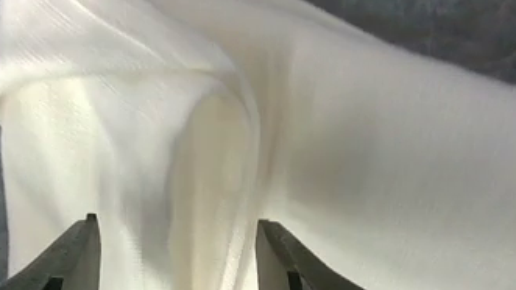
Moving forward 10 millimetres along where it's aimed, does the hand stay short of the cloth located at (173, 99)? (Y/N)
Y
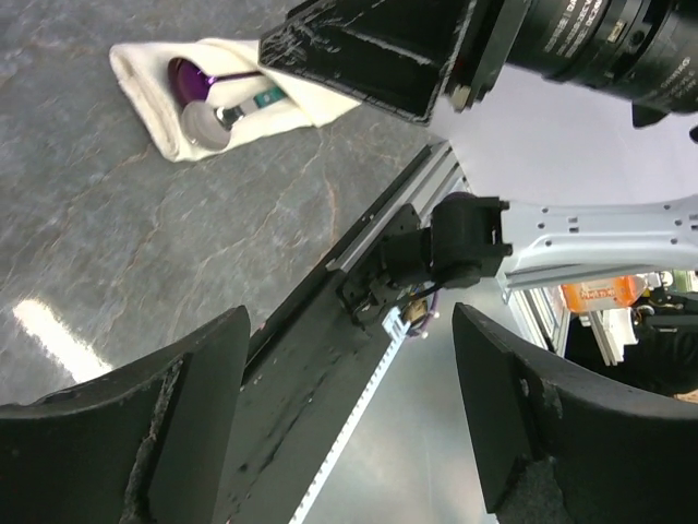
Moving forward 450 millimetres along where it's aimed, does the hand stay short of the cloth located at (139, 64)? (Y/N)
N
